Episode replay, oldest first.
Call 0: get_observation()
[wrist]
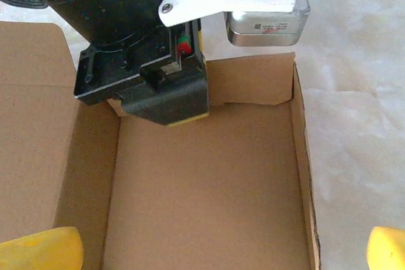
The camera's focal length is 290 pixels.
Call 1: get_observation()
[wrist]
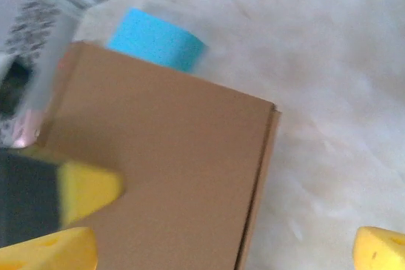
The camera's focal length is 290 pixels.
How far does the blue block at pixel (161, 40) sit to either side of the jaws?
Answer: left: 8.3 cm
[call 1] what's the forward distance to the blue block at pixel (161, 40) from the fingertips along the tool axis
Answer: about 33.8 cm
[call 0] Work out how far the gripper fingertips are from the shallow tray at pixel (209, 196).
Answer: about 12.9 cm
